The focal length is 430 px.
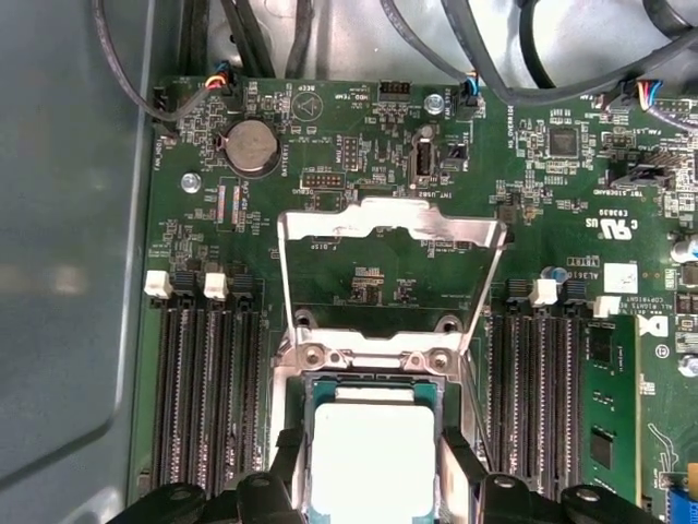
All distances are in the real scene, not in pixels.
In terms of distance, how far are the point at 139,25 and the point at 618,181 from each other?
190 millimetres

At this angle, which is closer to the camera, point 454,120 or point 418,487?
point 418,487

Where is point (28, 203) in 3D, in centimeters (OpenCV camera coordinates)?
(-8.2, -1.6, 11.0)

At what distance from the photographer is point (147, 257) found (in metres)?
0.17

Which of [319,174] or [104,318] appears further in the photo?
[319,174]

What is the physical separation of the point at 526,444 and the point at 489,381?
26mm

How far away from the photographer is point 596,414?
0.490ft

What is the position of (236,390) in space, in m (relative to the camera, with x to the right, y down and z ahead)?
(-0.041, 0.046, 0.161)

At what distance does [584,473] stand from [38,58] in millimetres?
214

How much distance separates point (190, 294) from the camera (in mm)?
150

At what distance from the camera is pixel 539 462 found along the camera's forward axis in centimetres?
15.8

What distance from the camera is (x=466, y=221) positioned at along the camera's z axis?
0.375 ft

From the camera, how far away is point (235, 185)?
169 millimetres

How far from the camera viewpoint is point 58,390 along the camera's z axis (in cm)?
12.4

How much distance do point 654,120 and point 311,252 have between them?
0.15 m

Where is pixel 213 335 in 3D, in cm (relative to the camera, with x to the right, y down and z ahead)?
(-5.0, 2.6, 16.1)

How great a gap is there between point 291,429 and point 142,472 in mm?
60

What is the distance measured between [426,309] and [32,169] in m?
0.13

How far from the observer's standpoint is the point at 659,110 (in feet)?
0.51

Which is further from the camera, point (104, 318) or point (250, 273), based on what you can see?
point (250, 273)

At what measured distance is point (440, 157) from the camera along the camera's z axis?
0.551ft
